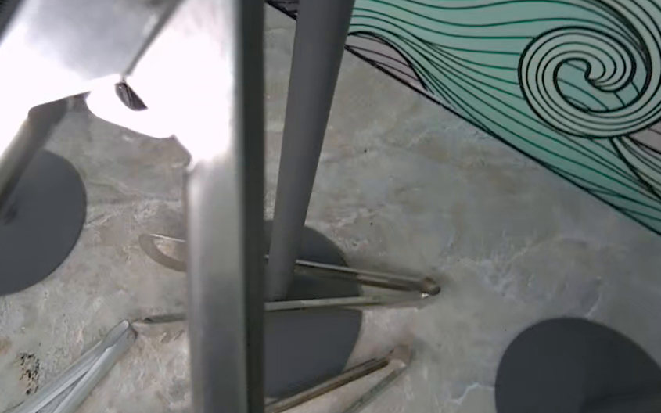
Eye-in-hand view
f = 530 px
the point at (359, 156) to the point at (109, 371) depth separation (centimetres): 13.8
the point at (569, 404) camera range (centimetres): 45.4
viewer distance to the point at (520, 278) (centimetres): 50.2
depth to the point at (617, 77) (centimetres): 49.1
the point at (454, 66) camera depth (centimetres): 56.2
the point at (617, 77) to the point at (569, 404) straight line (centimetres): 25.0
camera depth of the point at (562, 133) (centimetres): 55.1
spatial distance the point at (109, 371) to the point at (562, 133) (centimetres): 45.7
